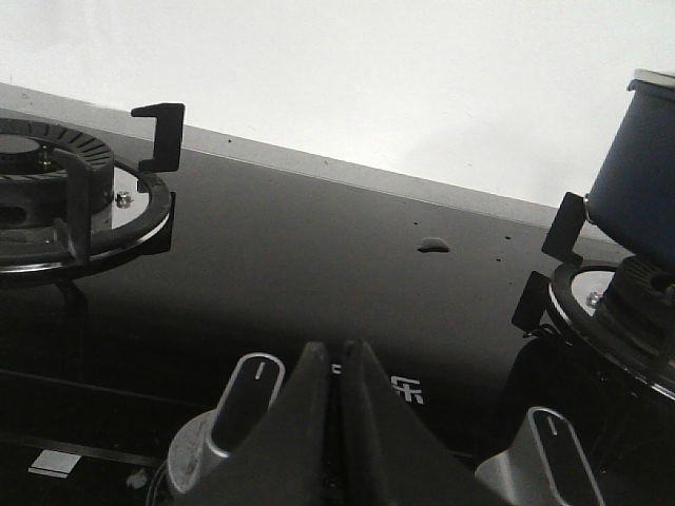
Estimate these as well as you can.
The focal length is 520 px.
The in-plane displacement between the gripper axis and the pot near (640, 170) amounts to 17.2 centimeters right and 0.1 centimeters up.
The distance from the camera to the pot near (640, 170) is 29.4 centimeters.
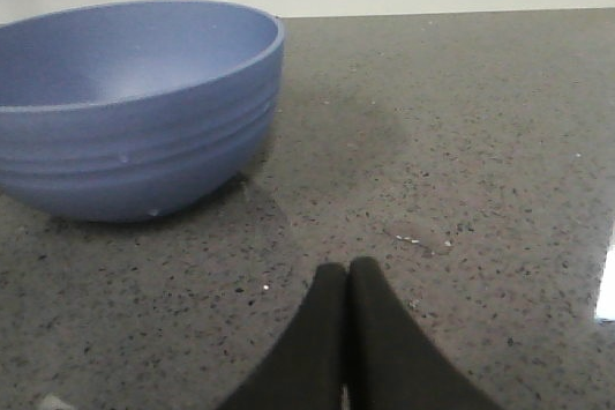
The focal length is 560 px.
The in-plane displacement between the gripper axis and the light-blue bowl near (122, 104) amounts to 7.6 centimeters left and 1.8 centimeters up.
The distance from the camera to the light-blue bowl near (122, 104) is 19.0 centimeters.
